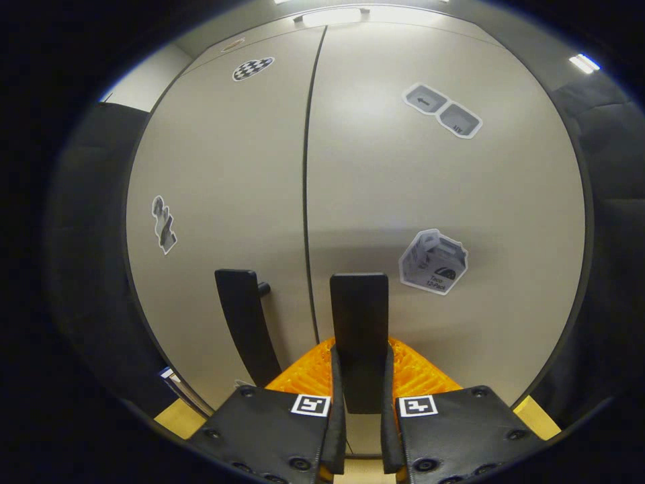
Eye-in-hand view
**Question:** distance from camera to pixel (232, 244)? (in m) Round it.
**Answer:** 0.15 metres or so.

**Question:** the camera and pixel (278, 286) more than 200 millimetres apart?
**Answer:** no

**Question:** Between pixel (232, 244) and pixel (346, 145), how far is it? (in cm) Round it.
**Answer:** It comes to 11 centimetres.

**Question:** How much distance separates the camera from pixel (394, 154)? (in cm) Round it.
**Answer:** About 12 centimetres from the camera.

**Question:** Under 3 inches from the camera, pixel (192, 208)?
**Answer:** no

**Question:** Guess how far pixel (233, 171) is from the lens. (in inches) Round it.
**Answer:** The depth is 6 inches.

